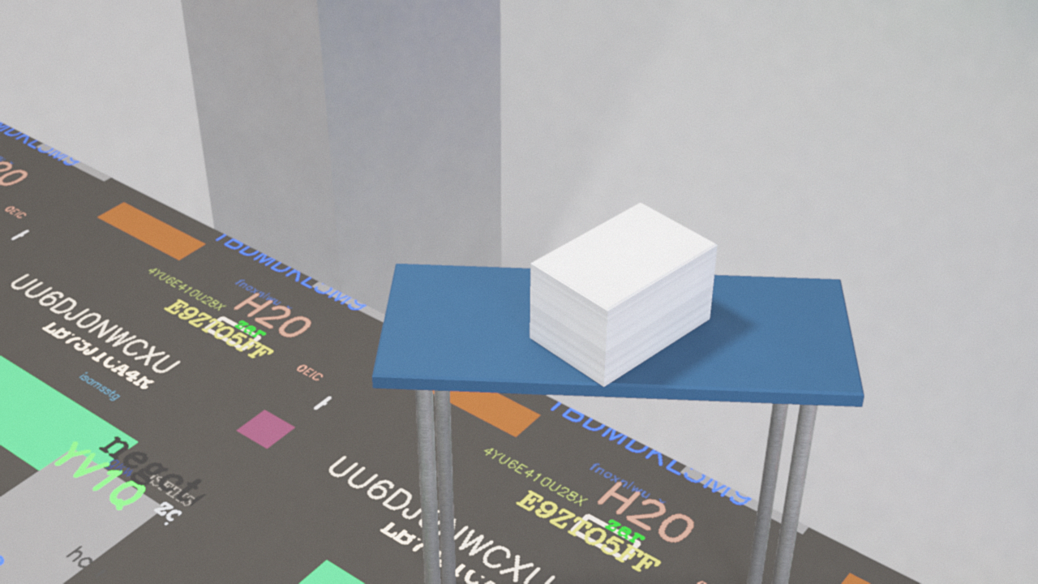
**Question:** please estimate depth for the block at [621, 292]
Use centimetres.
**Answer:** 58.8 cm.

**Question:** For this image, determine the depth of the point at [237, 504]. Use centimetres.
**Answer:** 84.1 cm.

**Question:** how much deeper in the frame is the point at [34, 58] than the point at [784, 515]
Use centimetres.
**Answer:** 200.9 cm.

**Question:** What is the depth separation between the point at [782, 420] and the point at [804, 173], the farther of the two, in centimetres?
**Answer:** 165.8 cm.

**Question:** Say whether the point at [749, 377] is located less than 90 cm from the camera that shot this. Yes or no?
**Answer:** Yes.

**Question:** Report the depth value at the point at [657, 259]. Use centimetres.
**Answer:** 60.5 cm.

